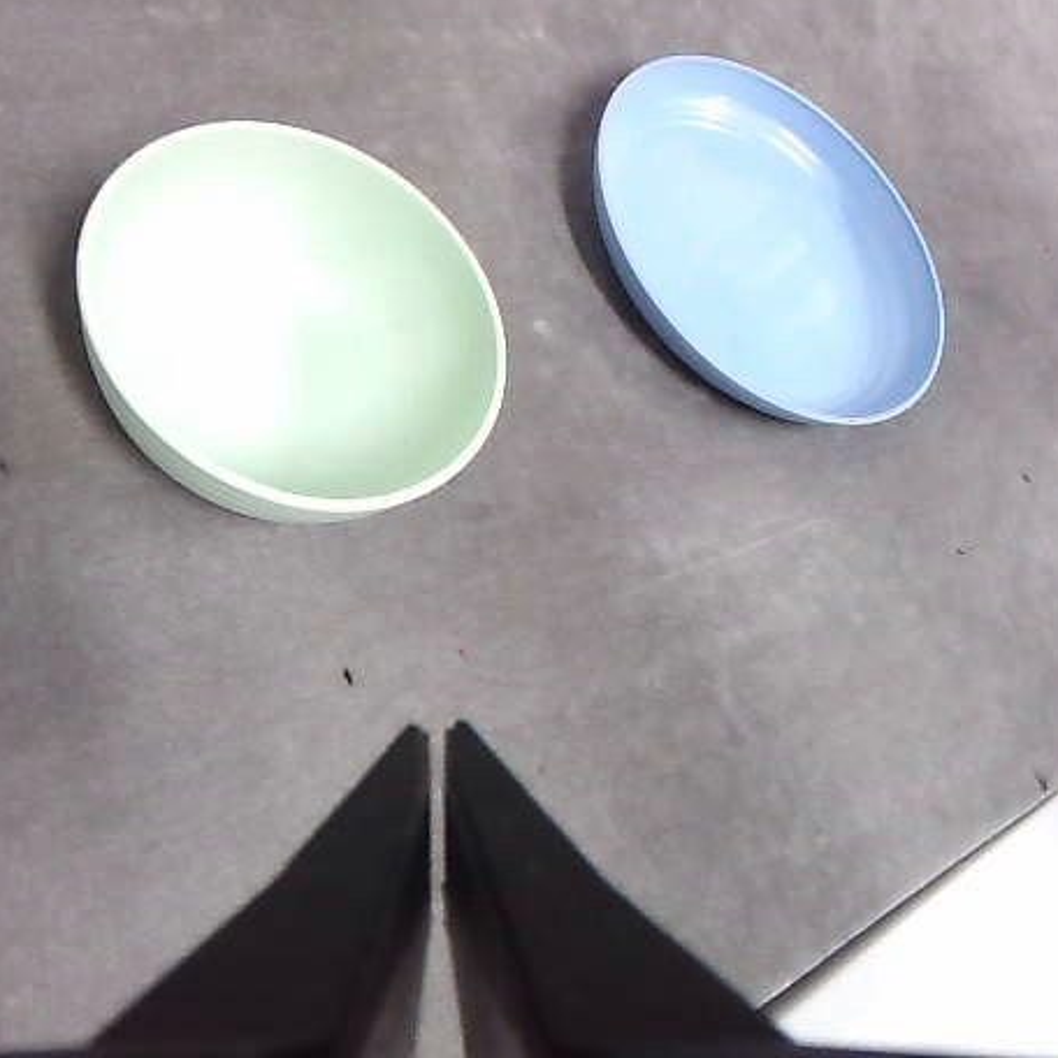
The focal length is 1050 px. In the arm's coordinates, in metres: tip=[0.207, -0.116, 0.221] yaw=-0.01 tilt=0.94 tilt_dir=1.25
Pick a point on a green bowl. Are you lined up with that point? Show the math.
Green bowl: pixel (295, 337)
Where the gripper would land if lowered straight down: (159, 957)
Gap right in the picture ≈ 0.019 m
Gap up in the picture ≈ 0.201 m
Picture right, in the arm's axes = (cos(yaw), sin(yaw)) = (cos(-0.01), sin(-0.01)) = (1.000, -0.010)
Picture up, in the arm's axes = (-sin(yaw), cos(yaw)) = (0.010, 1.000)
Move = gap right * picture right + gap up * picture up = 0.019 * (1.000, -0.010) + 0.201 * (0.010, 1.000) = (0.021, 0.201) m
Target = tip + move = (0.207, -0.116) + (0.021, 0.201) = (0.228, 0.085) m
Distance to move = sqrt(0.021^2 + 0.201^2) = 0.202 m
Lined up (within 0.02 m)? 0.202 >= 0.02, so no
